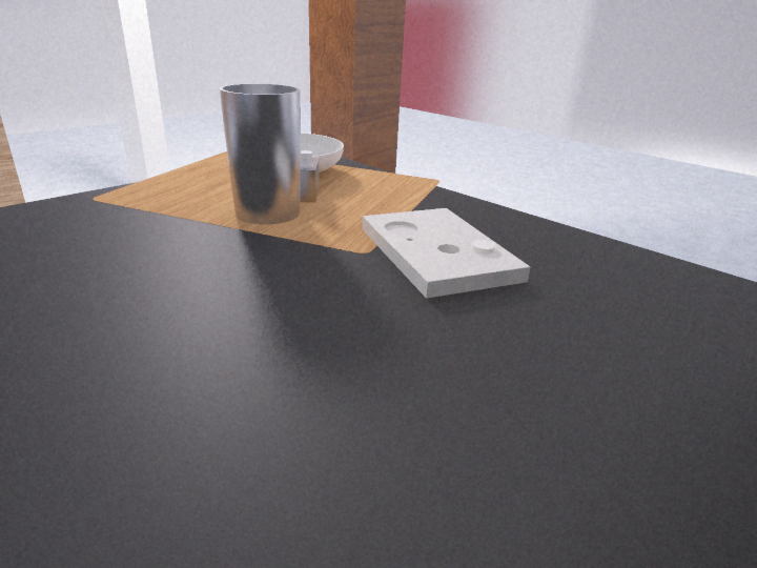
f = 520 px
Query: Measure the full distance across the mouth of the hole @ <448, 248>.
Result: 2.7 centimeters
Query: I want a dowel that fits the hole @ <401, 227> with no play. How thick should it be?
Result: 4.3 centimeters
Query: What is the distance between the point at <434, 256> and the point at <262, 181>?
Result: 24.9 centimeters
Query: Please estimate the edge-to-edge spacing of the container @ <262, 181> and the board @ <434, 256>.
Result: 9.7 centimeters
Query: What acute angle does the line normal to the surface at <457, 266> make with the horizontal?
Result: 90 deg
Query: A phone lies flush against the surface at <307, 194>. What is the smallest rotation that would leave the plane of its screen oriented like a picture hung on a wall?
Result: 0 deg
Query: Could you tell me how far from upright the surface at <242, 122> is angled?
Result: 1 deg
